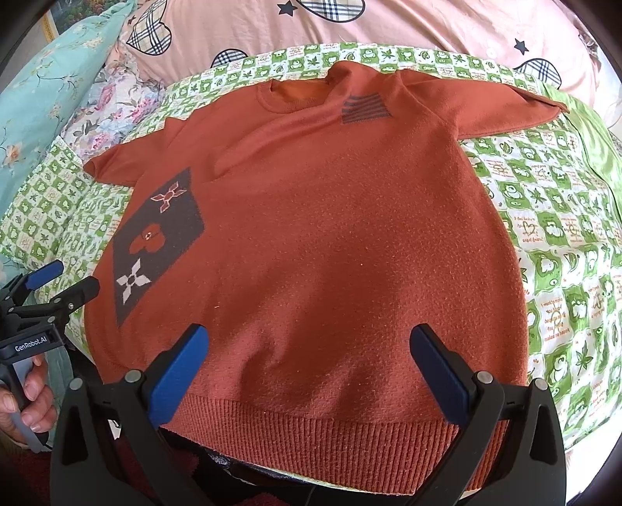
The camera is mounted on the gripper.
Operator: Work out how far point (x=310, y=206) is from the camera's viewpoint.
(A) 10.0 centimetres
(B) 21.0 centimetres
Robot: (B) 21.0 centimetres
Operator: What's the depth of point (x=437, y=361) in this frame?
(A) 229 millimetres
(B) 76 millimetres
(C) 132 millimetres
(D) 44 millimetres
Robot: (B) 76 millimetres
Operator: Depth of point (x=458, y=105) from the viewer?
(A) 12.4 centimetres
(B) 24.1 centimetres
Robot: (B) 24.1 centimetres
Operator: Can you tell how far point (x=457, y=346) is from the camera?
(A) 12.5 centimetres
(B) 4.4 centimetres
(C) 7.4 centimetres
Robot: (A) 12.5 centimetres
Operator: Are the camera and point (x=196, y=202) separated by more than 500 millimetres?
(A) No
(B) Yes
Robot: (A) No
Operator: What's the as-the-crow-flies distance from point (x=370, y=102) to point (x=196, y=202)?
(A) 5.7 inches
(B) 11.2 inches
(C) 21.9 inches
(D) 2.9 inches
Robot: (B) 11.2 inches
